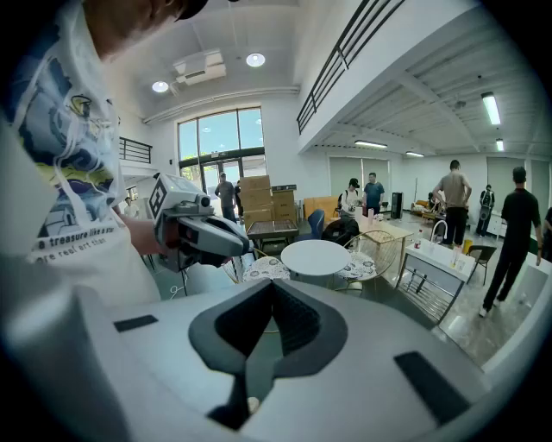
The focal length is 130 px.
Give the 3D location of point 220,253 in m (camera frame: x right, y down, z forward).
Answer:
(-0.069, 0.039, 0.154)

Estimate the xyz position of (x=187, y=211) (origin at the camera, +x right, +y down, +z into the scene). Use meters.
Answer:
(-0.121, -0.015, 0.159)

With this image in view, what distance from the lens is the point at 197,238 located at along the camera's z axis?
15.0 centimetres

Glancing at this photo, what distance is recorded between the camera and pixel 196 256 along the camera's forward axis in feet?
0.56

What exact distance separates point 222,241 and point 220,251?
15 millimetres

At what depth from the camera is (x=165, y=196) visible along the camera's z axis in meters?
0.15

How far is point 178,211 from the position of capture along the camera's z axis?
0.15 m

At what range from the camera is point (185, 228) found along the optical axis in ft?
0.51

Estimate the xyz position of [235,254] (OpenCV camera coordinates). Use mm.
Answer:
(-50, 40, 156)

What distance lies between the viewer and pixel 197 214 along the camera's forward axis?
17.2 centimetres

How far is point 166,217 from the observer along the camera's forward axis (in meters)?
0.14

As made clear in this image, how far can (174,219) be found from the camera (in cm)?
15.1

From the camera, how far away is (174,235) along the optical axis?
15.7 cm
